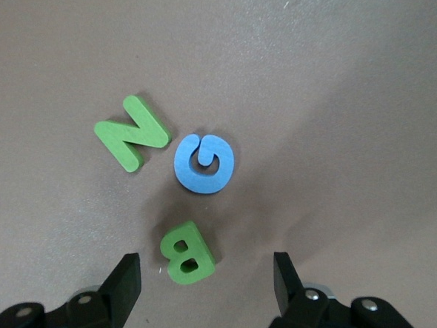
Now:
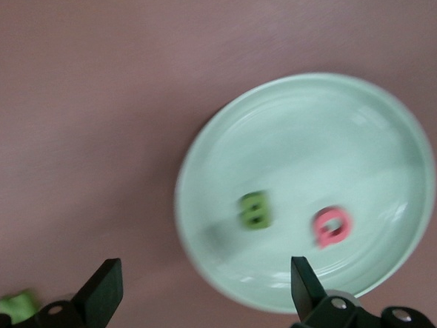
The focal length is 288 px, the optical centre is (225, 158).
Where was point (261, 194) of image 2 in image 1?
out of view
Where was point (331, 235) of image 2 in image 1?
out of view
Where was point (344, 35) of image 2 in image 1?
out of view
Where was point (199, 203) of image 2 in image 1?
out of view
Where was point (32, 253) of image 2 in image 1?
[130, 16]
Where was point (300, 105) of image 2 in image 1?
out of view
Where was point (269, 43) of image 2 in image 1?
out of view
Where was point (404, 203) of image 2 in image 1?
out of view
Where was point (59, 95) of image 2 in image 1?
out of view
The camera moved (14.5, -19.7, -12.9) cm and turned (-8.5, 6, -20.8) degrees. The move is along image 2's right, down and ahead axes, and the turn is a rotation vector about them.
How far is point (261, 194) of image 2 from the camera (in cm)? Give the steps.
Match in image 1: out of view, so can't triangulate
Estimated depth ≈ 24.2 cm
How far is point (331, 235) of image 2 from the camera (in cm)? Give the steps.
Match in image 1: out of view, so can't triangulate
Estimated depth ≈ 25.1 cm
